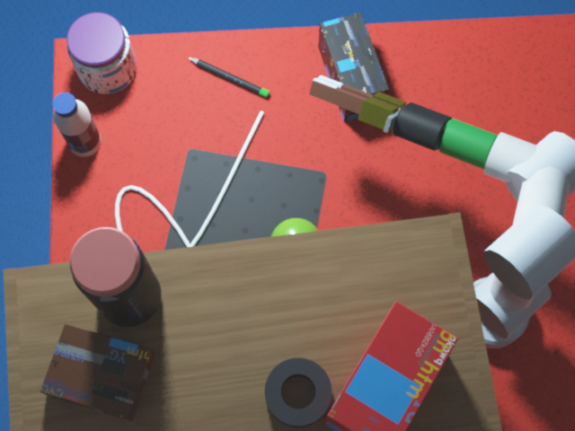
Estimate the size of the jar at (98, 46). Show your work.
Real size ≈ 11.7 cm
Endpoints: (86, 14), (116, 91)
Size in pixels = √((116 − 86)² + (91 − 14)²) = 83 px
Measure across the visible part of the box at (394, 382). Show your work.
Real size ≈ 6.3 cm
Endpoints: (360, 362), (423, 399)
Size in pixels = √((423 − 360)² + (399 − 362)²) = 73 px
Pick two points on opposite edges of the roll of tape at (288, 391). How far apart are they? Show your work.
Real size ≈ 6.0 cm
Endpoints: (265, 388), (330, 397)
Size in pixels = √((330 − 265)² + (397 − 388)²) = 66 px
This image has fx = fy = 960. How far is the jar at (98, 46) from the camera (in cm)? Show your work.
Depth = focal length × real size / size in pixels = 960 × 11.7 / 83 = 135.3 cm
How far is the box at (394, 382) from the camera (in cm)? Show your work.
Depth = focal length × real size / size in pixels = 960 × 6.3 / 73 = 82.8 cm
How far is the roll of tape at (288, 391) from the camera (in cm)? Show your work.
Depth = focal length × real size / size in pixels = 960 × 6.0 / 66 = 87.3 cm
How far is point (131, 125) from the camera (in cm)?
138.2
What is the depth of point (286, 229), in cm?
127.2
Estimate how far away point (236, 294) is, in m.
0.932
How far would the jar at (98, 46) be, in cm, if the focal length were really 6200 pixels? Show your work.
Depth = focal length × real size / size in pixels = 6200 × 11.7 / 83 = 874.0 cm
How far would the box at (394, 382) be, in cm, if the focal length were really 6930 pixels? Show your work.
Depth = focal length × real size / size in pixels = 6930 × 6.3 / 73 = 598.1 cm
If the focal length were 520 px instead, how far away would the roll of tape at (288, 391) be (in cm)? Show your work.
Depth = focal length × real size / size in pixels = 520 × 6.0 / 66 = 47.3 cm
